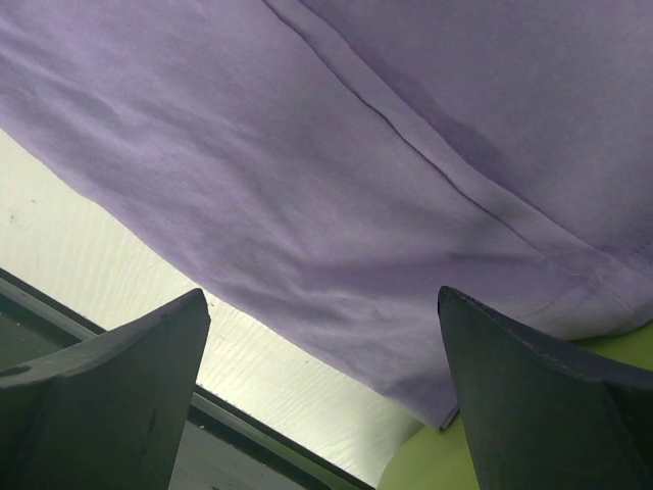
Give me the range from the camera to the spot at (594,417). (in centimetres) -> about 6.3 cm
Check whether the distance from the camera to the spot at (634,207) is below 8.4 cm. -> nope
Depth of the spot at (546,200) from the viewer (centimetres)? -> about 14.7 cm
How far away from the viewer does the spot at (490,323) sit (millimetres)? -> about 105 mm
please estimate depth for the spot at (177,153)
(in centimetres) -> about 16.5 cm
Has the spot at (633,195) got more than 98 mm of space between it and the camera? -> yep
